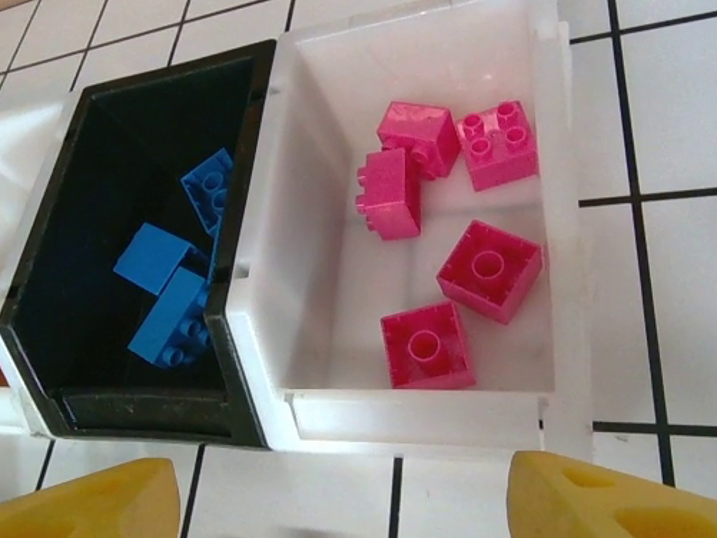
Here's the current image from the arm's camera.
Q1. Check which of pixel (256, 348) and the black tray at (106, 143) is farther from the camera.
A1. The black tray at (106, 143).

Q2. What depth does the camera see pixel (477, 90) at?
A2. 270 millimeters.

Q3. What depth does the camera see pixel (355, 294) at?
A3. 277 millimeters.

Q4. Let me know the depth of pixel (262, 480).
A4. 255 millimeters.

